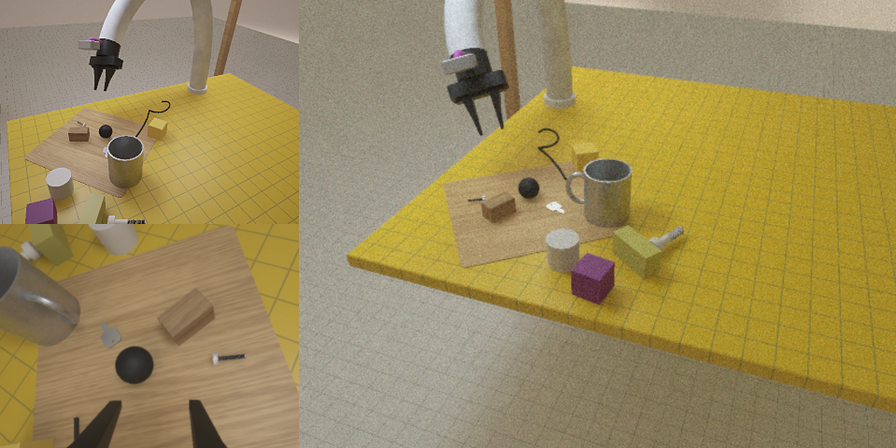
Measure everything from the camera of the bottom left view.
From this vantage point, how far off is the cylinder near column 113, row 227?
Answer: Somewhere near 31 centimetres.
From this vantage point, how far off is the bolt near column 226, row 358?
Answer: Somewhere near 23 centimetres.
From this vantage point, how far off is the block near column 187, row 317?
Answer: Somewhere near 23 centimetres.
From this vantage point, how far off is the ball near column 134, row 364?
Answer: Somewhere near 23 centimetres.
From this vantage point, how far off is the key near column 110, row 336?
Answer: Somewhere near 30 centimetres.
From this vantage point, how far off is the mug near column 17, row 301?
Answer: Somewhere near 25 centimetres.
